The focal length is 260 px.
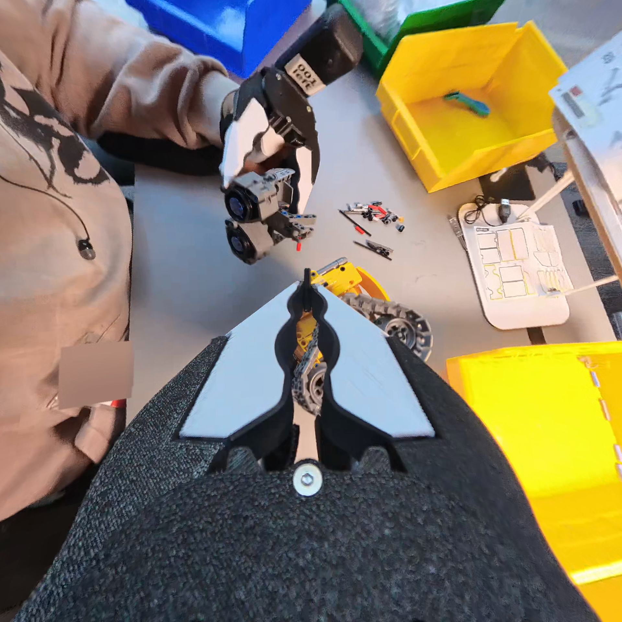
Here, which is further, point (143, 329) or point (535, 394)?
point (535, 394)

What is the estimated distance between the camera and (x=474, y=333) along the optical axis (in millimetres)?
405

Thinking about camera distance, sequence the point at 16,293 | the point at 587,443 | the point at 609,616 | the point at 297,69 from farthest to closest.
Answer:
the point at 587,443 → the point at 609,616 → the point at 297,69 → the point at 16,293

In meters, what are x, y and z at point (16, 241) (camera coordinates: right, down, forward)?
(-0.234, -0.055, 0.207)

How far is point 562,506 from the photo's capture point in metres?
0.338

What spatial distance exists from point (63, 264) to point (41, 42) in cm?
25.4

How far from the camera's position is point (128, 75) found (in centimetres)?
30.7

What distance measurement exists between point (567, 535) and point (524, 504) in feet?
1.308

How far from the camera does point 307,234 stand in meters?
0.267

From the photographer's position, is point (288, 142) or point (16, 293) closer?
point (16, 293)

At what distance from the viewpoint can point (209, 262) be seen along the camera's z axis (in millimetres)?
359

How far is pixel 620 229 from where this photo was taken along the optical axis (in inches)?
10.73

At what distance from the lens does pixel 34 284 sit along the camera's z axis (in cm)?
21.6

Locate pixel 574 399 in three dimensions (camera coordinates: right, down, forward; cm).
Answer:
(40.6, 13.7, 40.3)

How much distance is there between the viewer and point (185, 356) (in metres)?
0.324

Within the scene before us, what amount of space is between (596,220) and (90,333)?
1.884 ft

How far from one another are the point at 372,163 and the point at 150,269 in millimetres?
389

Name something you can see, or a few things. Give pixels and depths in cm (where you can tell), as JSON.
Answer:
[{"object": "yellow tracked vehicle", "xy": [387, 316], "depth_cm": 22.8}, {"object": "assembly", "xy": [256, 216], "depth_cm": 23.6}, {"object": "thin black pin", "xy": [307, 288]}, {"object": "yellow bin", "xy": [472, 110], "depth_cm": 52.5}, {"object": "white tray", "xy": [524, 312], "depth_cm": 42.5}]
